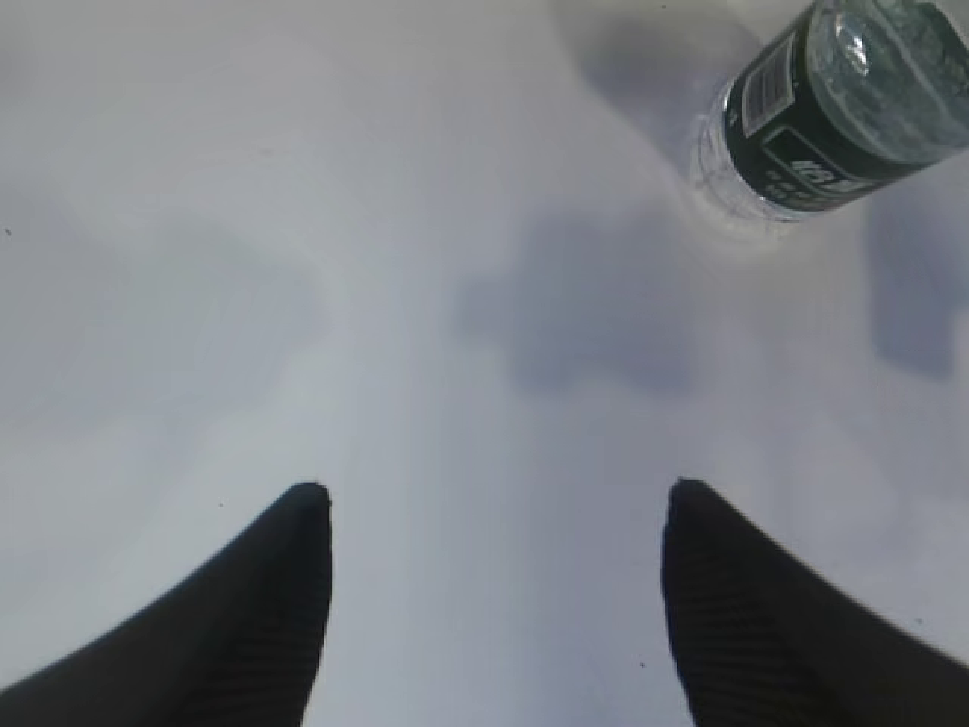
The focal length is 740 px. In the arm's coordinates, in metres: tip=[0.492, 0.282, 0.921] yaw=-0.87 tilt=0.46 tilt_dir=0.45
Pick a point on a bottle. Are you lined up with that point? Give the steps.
Bottle: pixel (853, 102)
Going straight down, the gripper lands at: (442, 459)
Offset right in the image ≈ 0.101 m
Offset up in the image ≈ 0.101 m
Image right, in the arm's axes = (cos(yaw), sin(yaw)) = (cos(-0.87), sin(-0.87)) = (0.645, -0.764)
Image up, in the arm's axes = (-sin(yaw), cos(yaw)) = (0.764, 0.645)
Move = offset right · image right + offset up · image up = 0.101 · (0.645, -0.764) + 0.101 · (0.764, 0.645) = (0.142, -0.012) m
Goal = tip + move = (0.492, 0.282) + (0.142, -0.012) = (0.634, 0.270) m
Distance to move = √(0.142² + (-0.012)²) = 0.143 m
Lined up (within 0.02 m)? 0.143 ≥ 0.02, so no
